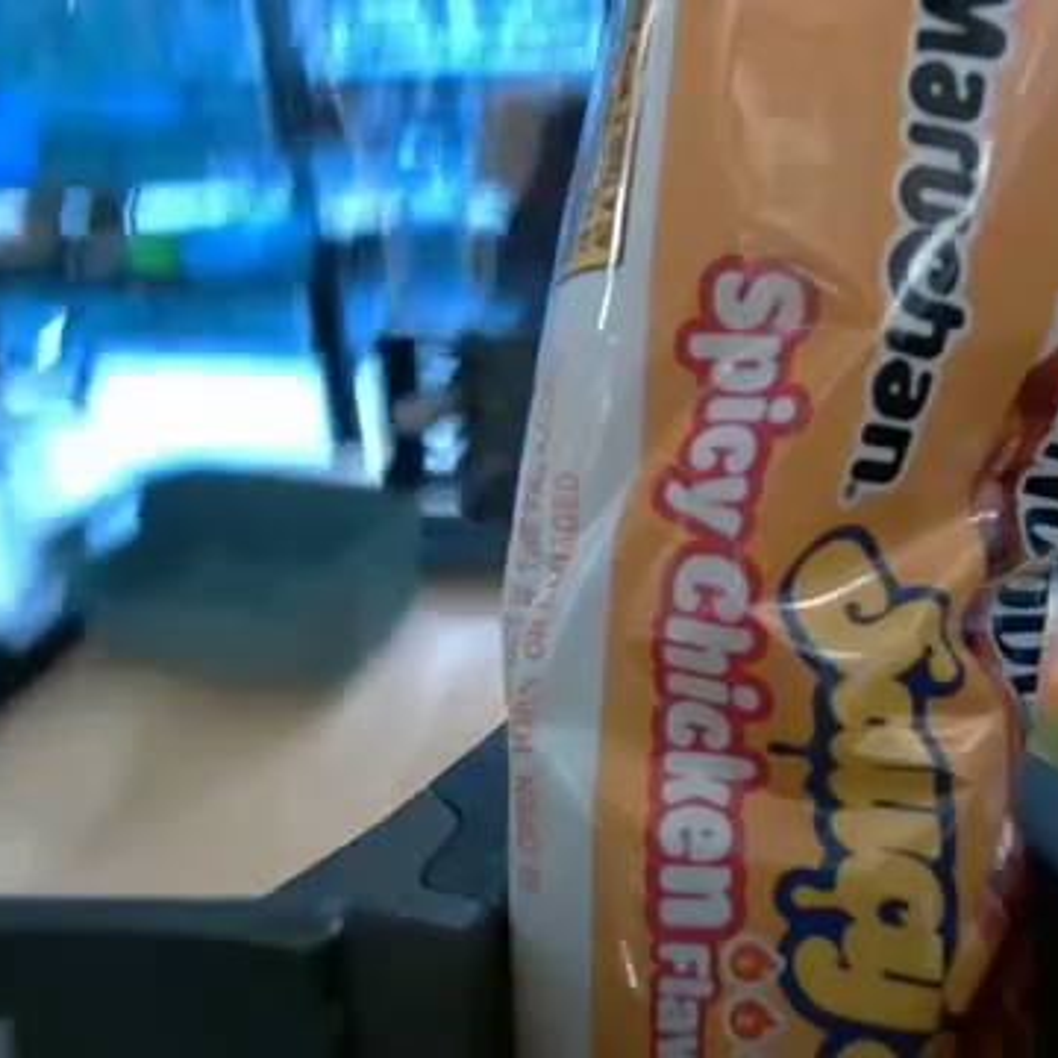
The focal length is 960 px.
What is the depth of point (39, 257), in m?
1.855
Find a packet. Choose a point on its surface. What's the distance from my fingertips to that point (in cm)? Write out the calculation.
Where the fingertips would meet: at (722, 705), depth ≈ 11.0 cm
Packet: at (856, 160), depth ≈ 6.1 cm
Forward = object depth − fingertip depth = 6.1 − 11.0 = -4.9 cm
Right of the fingertips ≈ 0.4 cm
Down from the fingertips ≈ -4.3 cm
Straight-line distance = √(forward² + right² + down²) = √((-4.9)² + 0.4² + (-4.3)²) = 6.5 cm
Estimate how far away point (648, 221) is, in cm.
6.3
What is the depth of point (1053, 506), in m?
0.066
